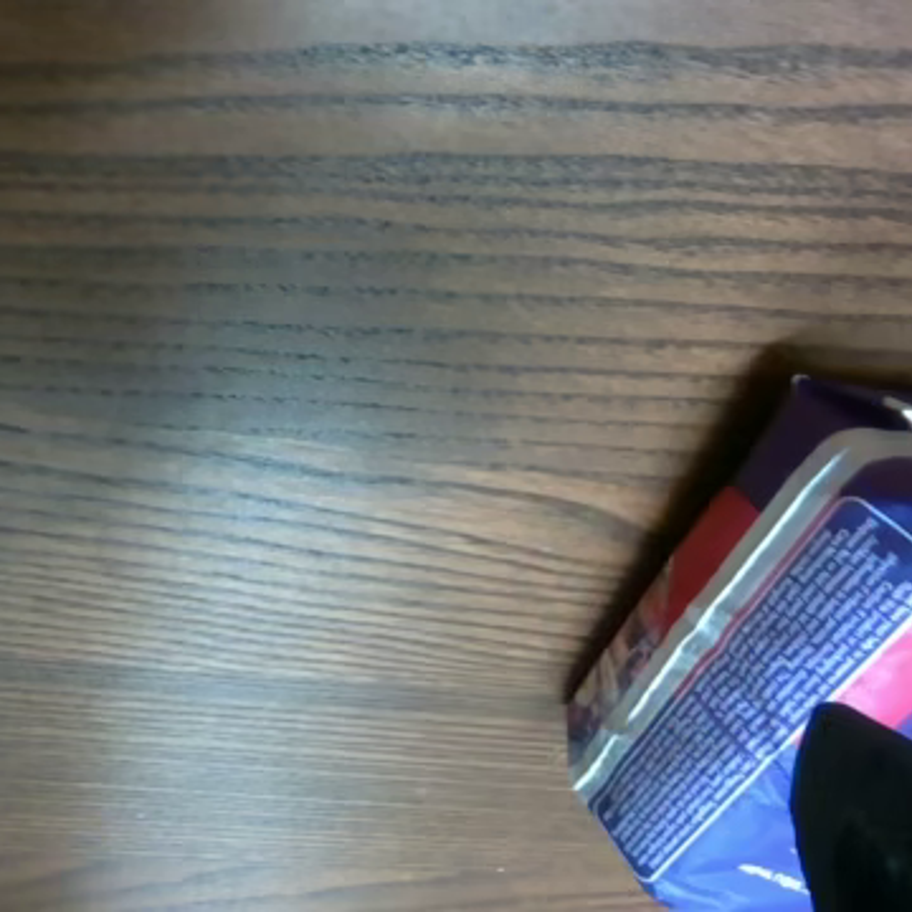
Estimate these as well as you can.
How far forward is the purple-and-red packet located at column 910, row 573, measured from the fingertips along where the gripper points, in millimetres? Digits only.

50

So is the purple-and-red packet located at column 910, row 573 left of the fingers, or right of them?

right

